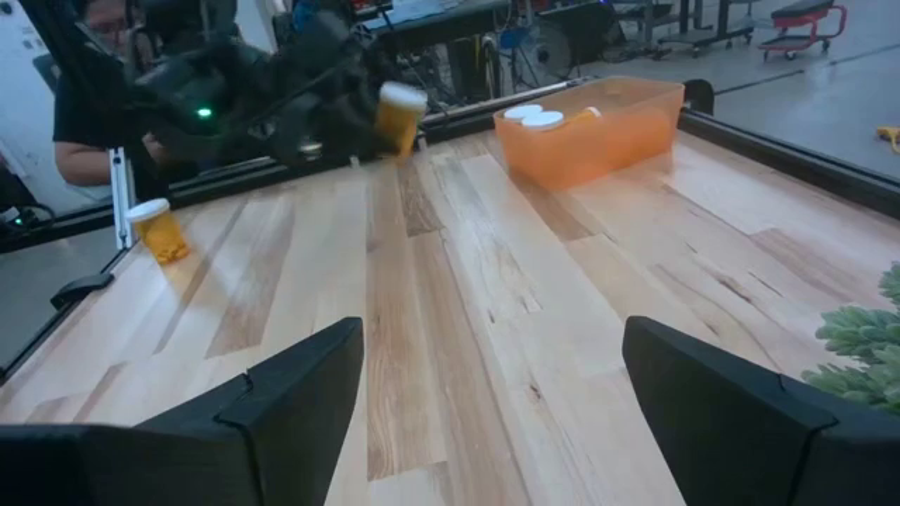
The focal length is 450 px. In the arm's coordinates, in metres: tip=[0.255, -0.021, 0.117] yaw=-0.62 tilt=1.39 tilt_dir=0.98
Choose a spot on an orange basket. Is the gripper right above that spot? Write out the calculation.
Orange basket: pixel (595, 145)
Spot straight below the gripper: below the picture
Error right in the picture ≈ 0.126 m
Error up in the picture ≈ 0.388 m
Picture right, in the arm's axes = (cos(yaw), sin(yaw)) = (cos(-0.62), sin(-0.62)) = (0.814, -0.581)
Picture up, in the arm's axes = (-sin(yaw), cos(yaw)) = (0.581, 0.814)
Move = error right × picture right + error up × picture up = 0.126 × (0.814, -0.581) + 0.388 × (0.581, 0.814) = (0.328, 0.243) m
New position = tip + move = (0.255, -0.021) + (0.328, 0.243) = (0.583, 0.222) m
Length of the move = √(0.328² + 0.243²) = 0.408 m
Lined up (within 0.02 m)? 0.408 ≥ 0.02, so no
